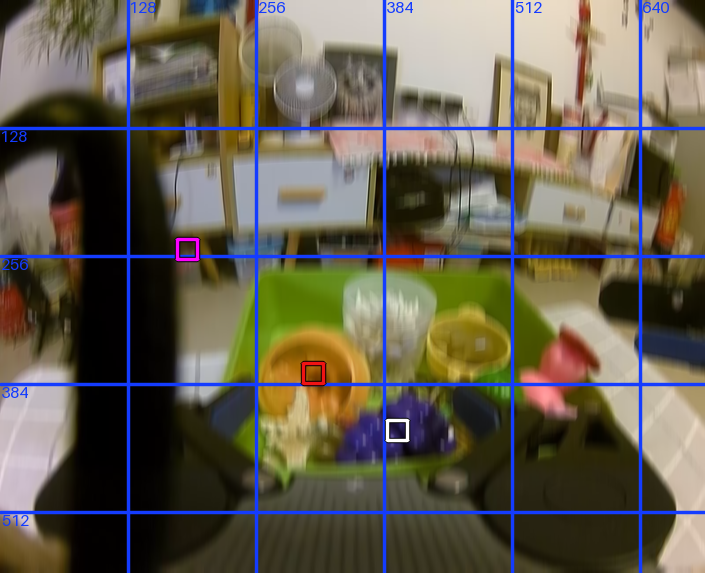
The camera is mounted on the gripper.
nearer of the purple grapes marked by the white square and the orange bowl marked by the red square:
the purple grapes
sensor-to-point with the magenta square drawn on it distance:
0.886m
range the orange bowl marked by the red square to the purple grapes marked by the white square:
0.098m
